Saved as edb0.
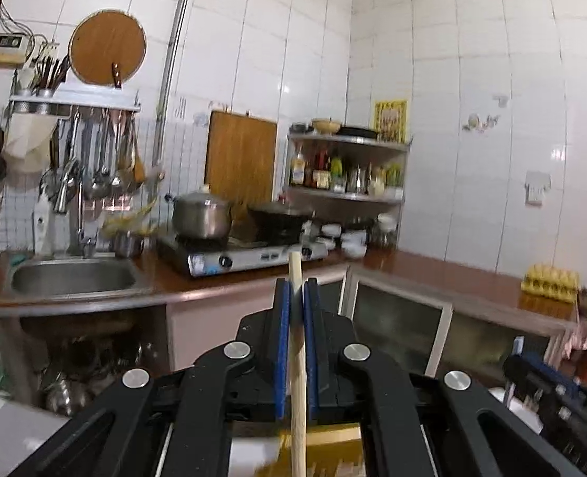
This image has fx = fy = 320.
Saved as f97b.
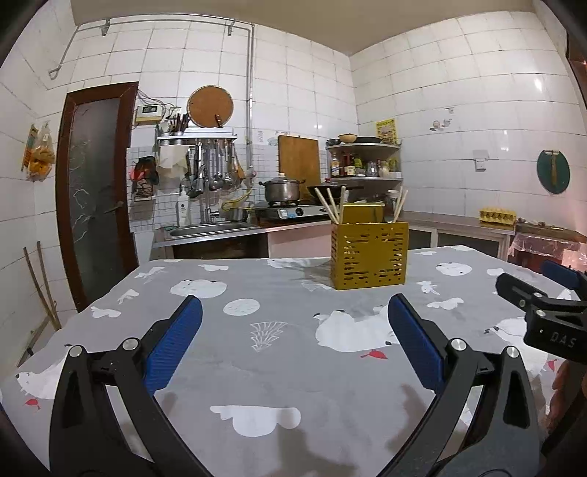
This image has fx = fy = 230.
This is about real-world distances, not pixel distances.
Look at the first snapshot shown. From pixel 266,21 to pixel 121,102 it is one hundred three centimetres.
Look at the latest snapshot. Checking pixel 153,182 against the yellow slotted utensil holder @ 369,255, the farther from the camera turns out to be pixel 153,182.
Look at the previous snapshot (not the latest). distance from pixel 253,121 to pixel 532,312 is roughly one hundred sixty-three centimetres
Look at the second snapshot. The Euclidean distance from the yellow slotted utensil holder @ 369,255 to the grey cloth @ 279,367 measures twenty-eight centimetres.
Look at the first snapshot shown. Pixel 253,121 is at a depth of one hundred sixty-nine centimetres.
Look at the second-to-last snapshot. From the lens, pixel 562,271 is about one hundred twenty centimetres away.
